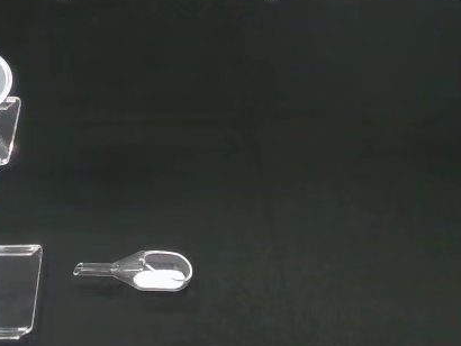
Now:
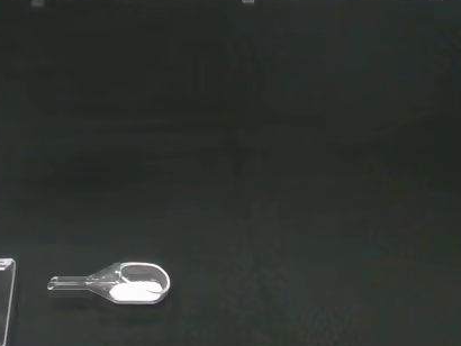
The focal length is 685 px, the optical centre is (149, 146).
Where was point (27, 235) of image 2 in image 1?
[53, 222]
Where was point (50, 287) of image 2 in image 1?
[75, 272]
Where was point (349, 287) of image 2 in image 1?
[369, 279]
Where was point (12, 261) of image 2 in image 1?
[39, 247]
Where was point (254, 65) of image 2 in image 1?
[277, 61]
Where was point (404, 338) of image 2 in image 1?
[423, 330]
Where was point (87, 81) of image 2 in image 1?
[111, 74]
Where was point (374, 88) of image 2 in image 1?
[397, 85]
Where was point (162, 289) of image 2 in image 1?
[185, 277]
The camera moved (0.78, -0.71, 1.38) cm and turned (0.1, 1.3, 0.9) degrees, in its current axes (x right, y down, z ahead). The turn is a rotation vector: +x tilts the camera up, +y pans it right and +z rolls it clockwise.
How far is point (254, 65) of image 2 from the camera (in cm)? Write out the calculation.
Match in image 1: (277, 61)
Lens distortion: small
Without the rotation = (277, 61) rotated by (-0.1, -1.3, -0.9) degrees = (260, 61)
Shift in x = 260 - 254 = 6 px, too small to triangulate
Depth by eye ~ 89.1 cm
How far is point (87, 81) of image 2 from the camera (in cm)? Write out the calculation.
Match in image 1: (111, 74)
Lens distortion: small
Without the rotation = (111, 74) rotated by (-0.1, -1.3, -0.9) degrees = (94, 76)
Shift in x = 94 - 87 = 7 px, too small to triangulate
Depth by eye ~ 85.6 cm
